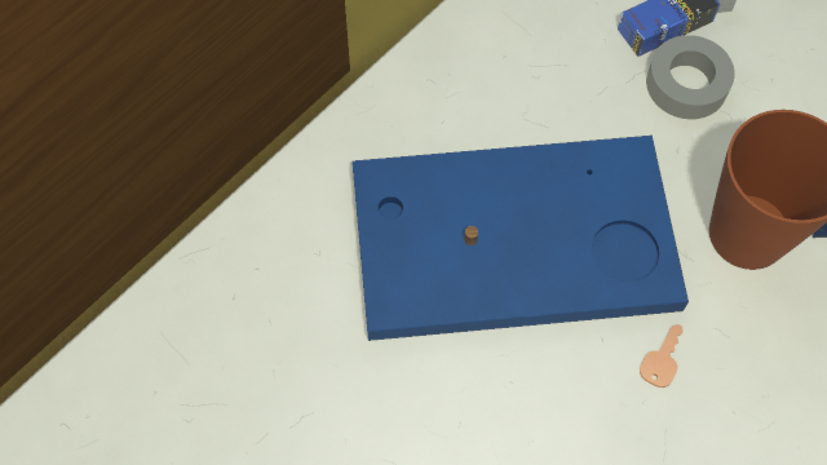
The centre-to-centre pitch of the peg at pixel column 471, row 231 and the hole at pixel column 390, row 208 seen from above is 57 mm.
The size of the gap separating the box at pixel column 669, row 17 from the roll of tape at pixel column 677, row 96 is 7 mm.
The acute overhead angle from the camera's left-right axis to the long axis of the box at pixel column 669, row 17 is 28 deg.
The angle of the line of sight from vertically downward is 25 deg.
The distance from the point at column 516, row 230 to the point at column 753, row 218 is 153 mm.
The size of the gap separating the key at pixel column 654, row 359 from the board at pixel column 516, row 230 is 9 mm.
